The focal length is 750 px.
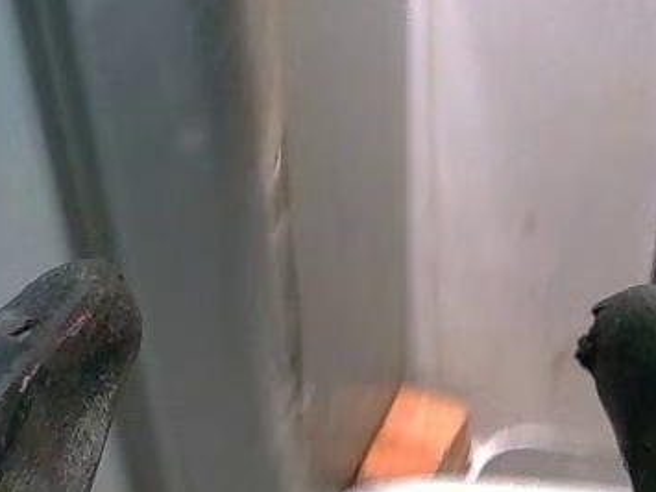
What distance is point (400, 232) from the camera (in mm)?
1024

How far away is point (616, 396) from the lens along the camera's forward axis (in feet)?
0.311

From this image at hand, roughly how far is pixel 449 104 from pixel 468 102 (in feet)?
0.075

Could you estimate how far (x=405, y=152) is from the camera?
1.007 metres

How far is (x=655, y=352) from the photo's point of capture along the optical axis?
0.086 metres

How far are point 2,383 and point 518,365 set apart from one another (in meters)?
1.013

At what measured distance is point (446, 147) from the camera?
3.091ft

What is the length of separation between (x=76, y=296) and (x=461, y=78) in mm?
868

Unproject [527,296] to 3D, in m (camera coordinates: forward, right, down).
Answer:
(0.975, 0.262, 0.067)

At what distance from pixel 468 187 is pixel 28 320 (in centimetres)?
90.2

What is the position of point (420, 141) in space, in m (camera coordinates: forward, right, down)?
(0.952, 0.117, -0.133)

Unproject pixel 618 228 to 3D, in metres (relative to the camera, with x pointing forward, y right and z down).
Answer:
(0.897, 0.349, -0.021)

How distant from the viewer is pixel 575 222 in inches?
35.97

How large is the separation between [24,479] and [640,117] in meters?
0.887

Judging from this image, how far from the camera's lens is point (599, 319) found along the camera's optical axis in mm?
101

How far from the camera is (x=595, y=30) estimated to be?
2.746 feet

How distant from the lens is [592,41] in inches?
33.15
